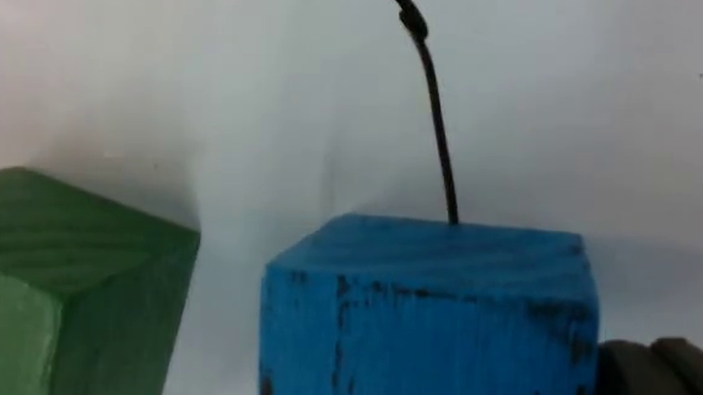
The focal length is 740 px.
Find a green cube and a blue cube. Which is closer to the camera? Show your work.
Green cube: at (80, 276), depth ≈ 13.6 cm
Blue cube: at (426, 344), depth ≈ 11.4 cm
Compare the depths: 11.4 < 13.6
Closer to the camera: blue cube
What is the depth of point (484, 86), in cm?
15.5
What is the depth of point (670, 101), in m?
0.147
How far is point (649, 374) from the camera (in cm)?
10.4
